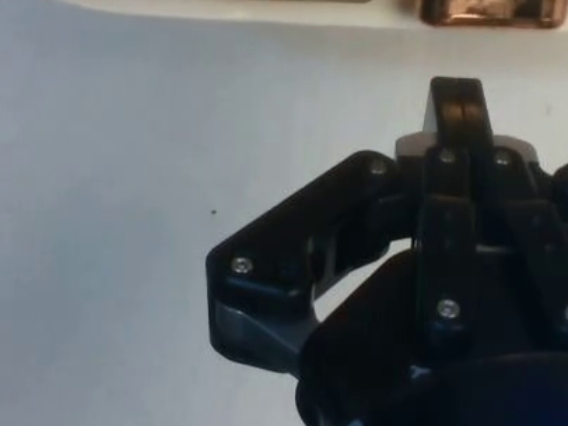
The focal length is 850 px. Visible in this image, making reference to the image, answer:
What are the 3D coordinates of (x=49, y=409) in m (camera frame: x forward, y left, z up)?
(0.491, 0.133, -0.113)

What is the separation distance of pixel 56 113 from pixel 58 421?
183 mm

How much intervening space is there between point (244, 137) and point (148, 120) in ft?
0.15

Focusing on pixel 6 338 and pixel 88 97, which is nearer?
pixel 88 97

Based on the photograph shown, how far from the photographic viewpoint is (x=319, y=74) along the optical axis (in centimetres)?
41.2

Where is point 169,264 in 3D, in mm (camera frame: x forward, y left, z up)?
(453, 60, -27)

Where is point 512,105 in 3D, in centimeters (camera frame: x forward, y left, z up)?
(41.5, -11.2, 5.3)

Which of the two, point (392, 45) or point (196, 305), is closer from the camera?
point (392, 45)

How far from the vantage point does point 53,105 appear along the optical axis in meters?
0.42

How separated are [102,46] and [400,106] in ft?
0.47

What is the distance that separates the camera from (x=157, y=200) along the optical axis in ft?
1.44

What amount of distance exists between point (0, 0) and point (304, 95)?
5.70 inches

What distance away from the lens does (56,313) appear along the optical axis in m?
0.47

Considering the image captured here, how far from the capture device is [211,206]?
0.44m

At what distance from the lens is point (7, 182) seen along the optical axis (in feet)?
1.44

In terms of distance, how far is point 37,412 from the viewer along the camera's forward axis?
1.612 ft

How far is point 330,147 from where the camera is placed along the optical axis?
0.42 metres

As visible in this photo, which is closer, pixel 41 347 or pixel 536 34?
pixel 536 34

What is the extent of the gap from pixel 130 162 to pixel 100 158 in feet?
0.05

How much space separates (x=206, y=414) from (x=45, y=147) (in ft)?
0.58

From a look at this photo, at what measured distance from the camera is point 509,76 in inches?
16.10
